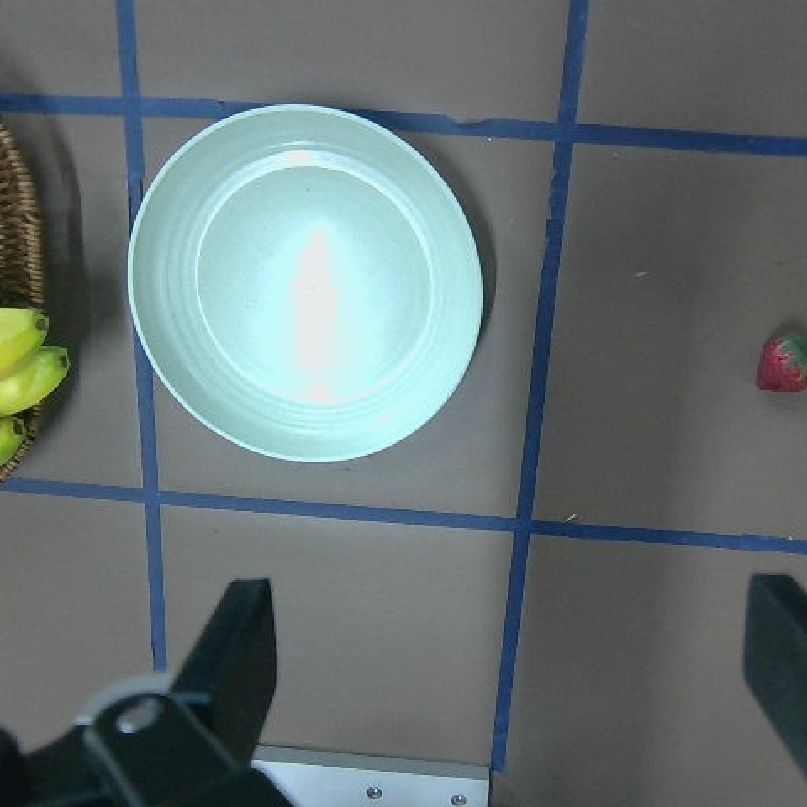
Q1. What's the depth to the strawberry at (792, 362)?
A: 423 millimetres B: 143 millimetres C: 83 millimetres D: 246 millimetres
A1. A

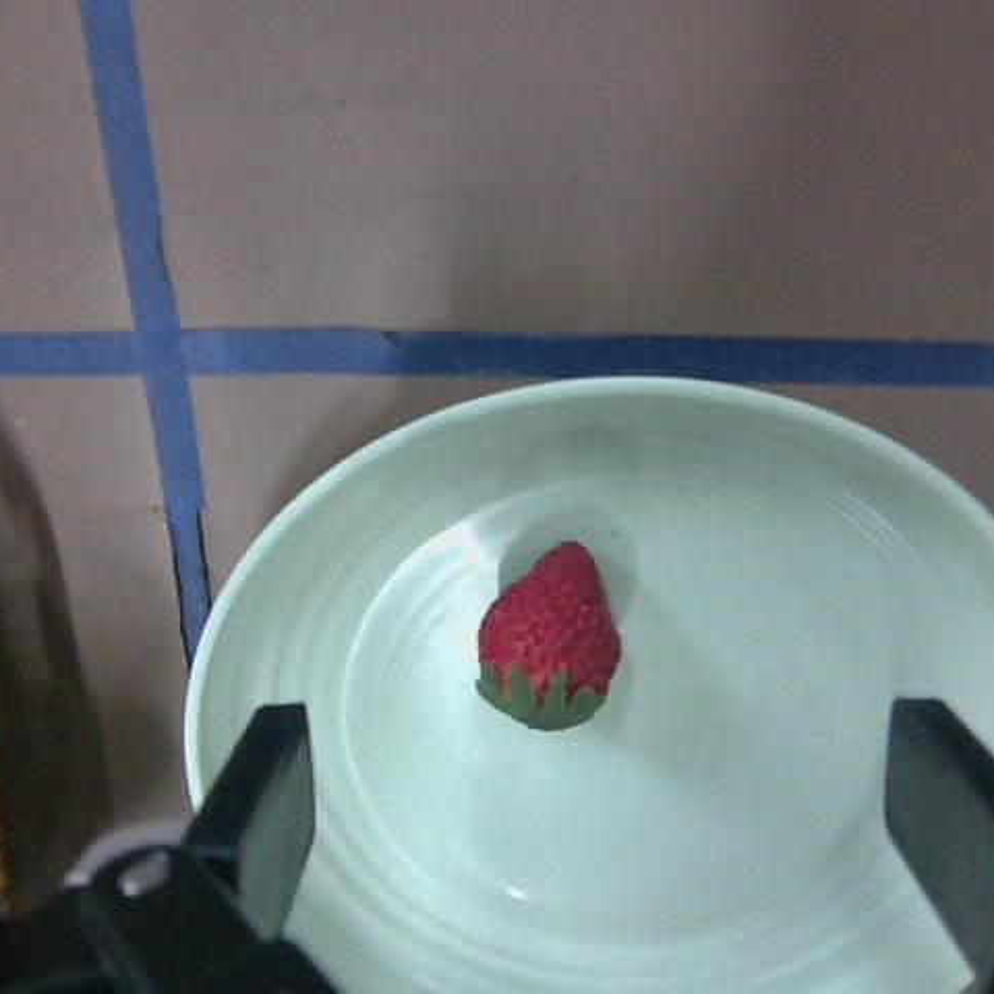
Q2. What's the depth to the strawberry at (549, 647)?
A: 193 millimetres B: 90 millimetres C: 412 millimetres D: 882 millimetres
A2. A

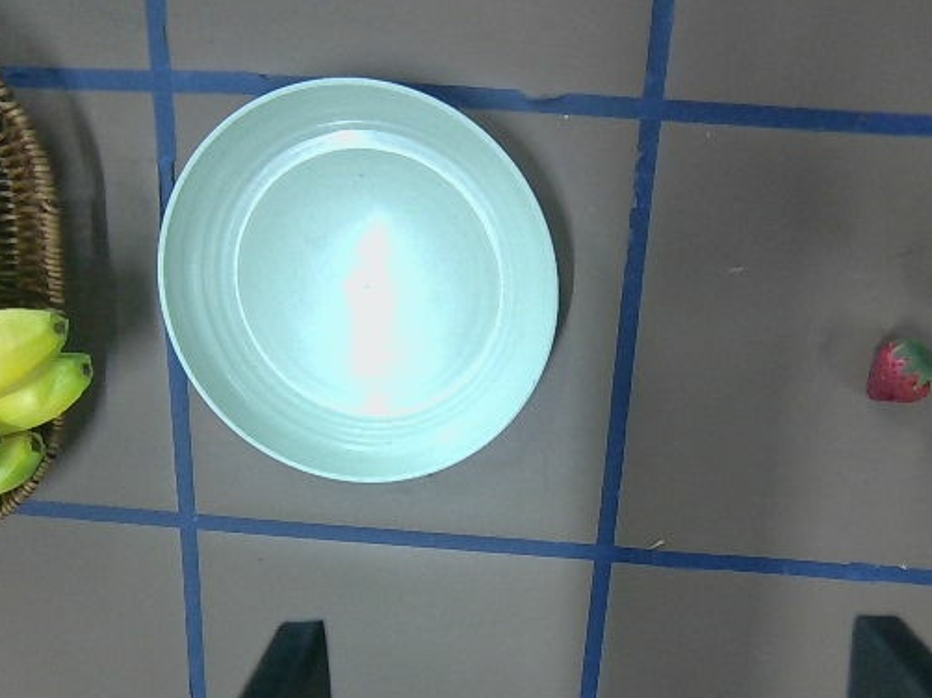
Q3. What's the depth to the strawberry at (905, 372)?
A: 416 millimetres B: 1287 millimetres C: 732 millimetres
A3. A

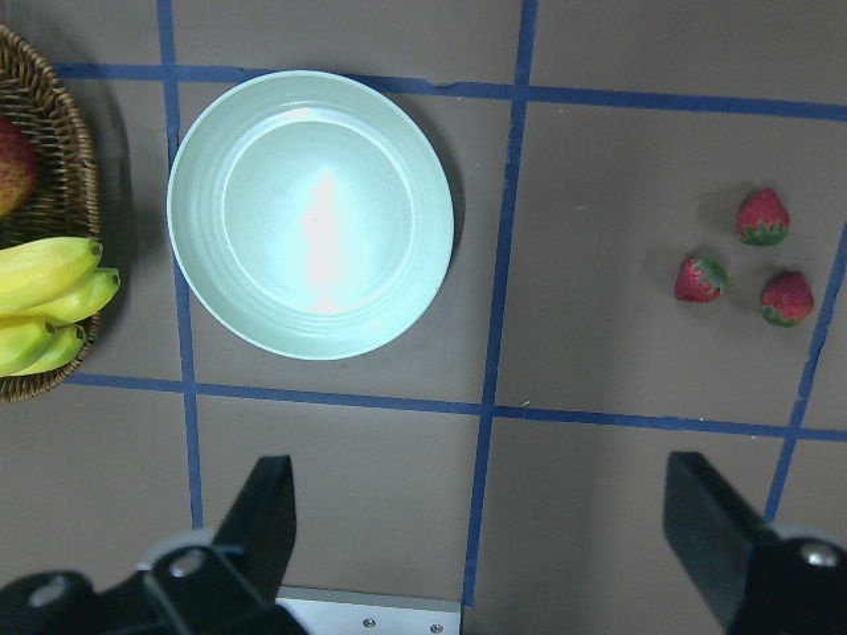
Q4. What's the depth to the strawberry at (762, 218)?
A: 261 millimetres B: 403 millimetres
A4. B

